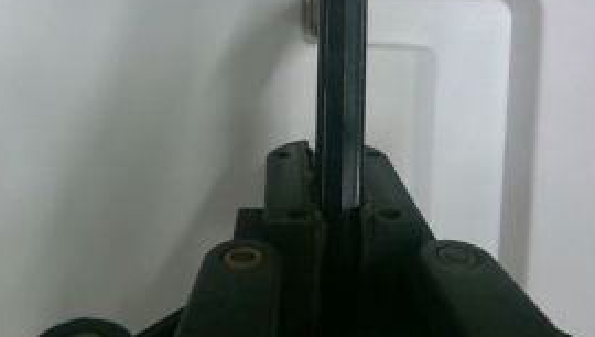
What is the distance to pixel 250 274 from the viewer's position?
0.071 m

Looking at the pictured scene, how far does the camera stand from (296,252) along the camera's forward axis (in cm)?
8.2

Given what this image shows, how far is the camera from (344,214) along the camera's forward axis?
88 millimetres

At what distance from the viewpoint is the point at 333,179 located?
88 mm

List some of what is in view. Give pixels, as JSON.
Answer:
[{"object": "white lid", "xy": [139, 102]}, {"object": "thin black handle", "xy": [340, 69]}]

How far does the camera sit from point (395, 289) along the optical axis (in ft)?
0.271
